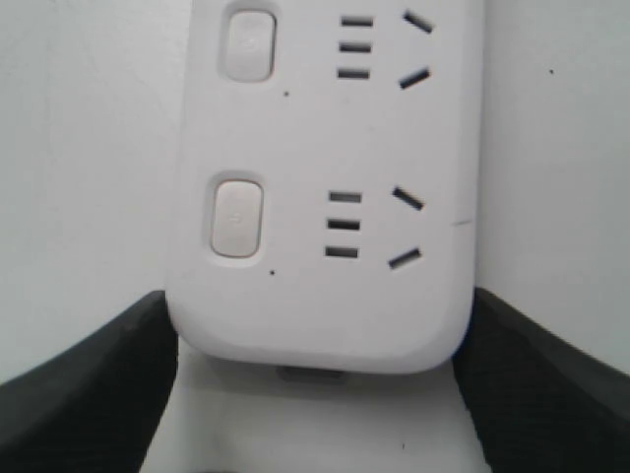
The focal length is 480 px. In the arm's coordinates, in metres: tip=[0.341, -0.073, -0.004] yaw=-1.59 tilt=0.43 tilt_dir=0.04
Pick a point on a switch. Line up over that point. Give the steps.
Switch: at (252, 29)
Going straight down, the gripper lands at: (319, 343)
Error right in the picture: about -0.016 m
Error up in the picture: about 0.077 m
Picture right, in the arm's axes = (cos(yaw), sin(yaw)) = (cos(-1.59), sin(-1.59)) = (-0.019, -1.000)
Picture up, in the arm's axes = (-sin(yaw), cos(yaw)) = (1.000, -0.019)
Move = error right * picture right + error up * picture up = -0.016 * (-0.019, -1.000) + 0.077 * (1.000, -0.019) = (0.077, 0.015) m
Goal = tip + move = (0.341, -0.073) + (0.077, 0.015) = (0.418, -0.058) m
Length of the move = sqrt(0.077^2 + 0.015^2) = 0.078 m
Lined up before moving (within 0.02 m)? 0.078 >= 0.02, so no
